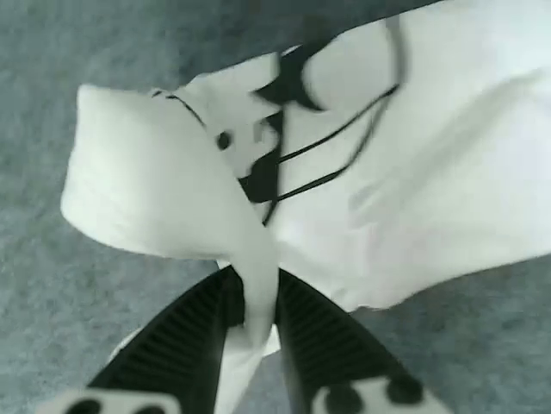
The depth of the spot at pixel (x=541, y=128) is 18.9 cm.
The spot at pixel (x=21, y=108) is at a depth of 19.4 cm.
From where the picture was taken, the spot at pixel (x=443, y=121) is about 18.5 cm away.
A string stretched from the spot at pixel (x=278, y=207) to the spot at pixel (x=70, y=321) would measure 14.6 cm.
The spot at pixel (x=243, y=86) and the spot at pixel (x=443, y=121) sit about 9.6 cm from each other.
